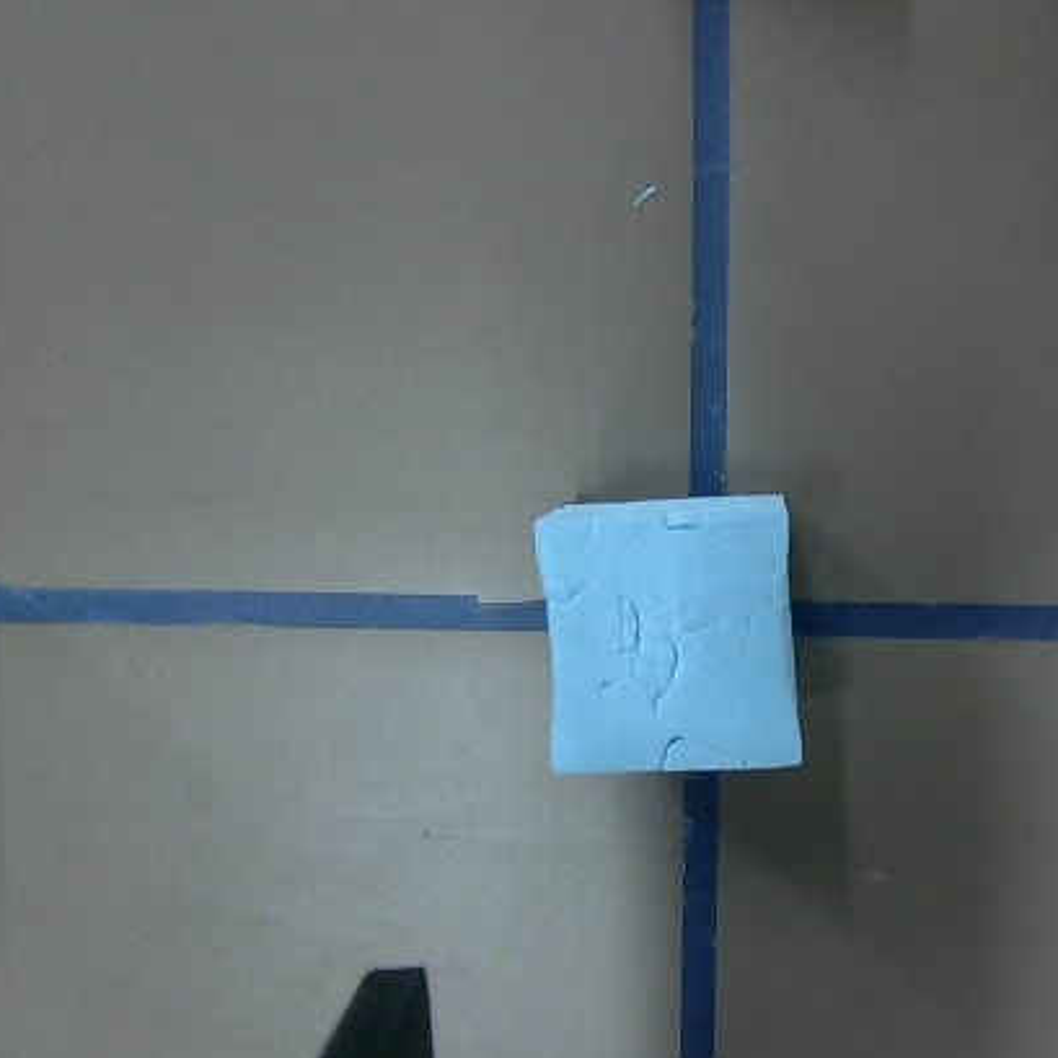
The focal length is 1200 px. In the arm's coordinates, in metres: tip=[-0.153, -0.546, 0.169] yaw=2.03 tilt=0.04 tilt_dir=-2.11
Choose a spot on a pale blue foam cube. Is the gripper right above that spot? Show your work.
Pale blue foam cube: pixel (673, 676)
Going straight down, the gripper lands at: (765, 768)
Gap right in the picture ≈ -0.021 m
Gap up in the picture ≈ 0.021 m
Picture right, in the arm's axes = (cos(yaw), sin(yaw)) = (cos(2.03), sin(2.03)) = (-0.443, 0.896)
Picture up, in the arm's axes = (-sin(yaw), cos(yaw)) = (-0.896, -0.443)
Move = gap right · picture right + gap up · picture up = -0.021 · (-0.443, 0.896) + 0.021 · (-0.896, -0.443) = (-0.010, -0.028) m
New position = tip + move = (-0.153, -0.546) + (-0.010, -0.028) = (-0.163, -0.574) m
Distance to move = √((-0.010)² + (-0.028)²) = 0.030 m
Lined up (within 0.02 m)? 0.030 ≥ 0.02, so no
